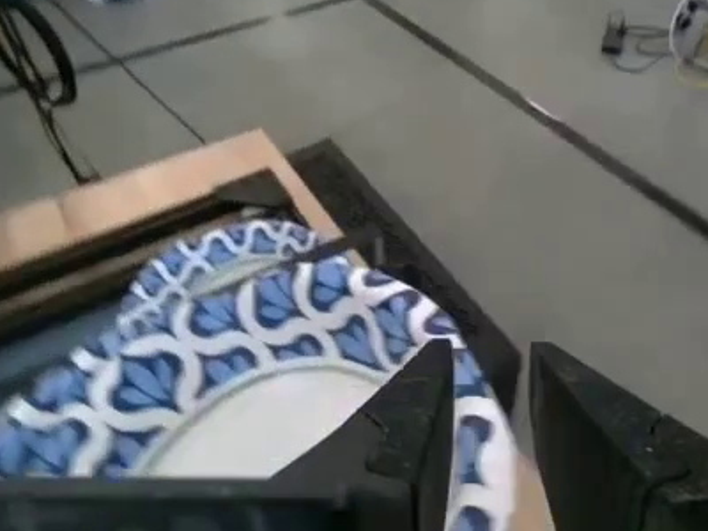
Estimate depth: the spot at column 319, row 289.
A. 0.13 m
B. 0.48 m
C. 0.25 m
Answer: C. 0.25 m
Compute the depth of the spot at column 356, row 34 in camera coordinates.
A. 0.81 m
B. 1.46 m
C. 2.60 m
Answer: C. 2.60 m
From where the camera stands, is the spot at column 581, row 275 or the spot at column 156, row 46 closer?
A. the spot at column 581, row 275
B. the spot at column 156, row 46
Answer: A. the spot at column 581, row 275
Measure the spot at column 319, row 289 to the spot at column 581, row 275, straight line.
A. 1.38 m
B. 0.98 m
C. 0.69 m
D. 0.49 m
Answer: A. 1.38 m
